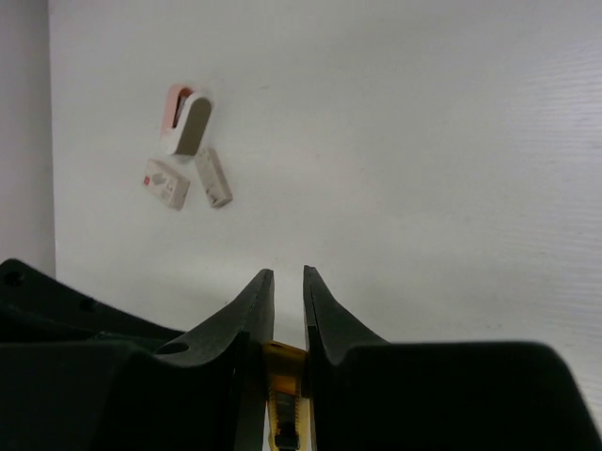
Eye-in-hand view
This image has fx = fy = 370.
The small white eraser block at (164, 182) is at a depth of 15in.
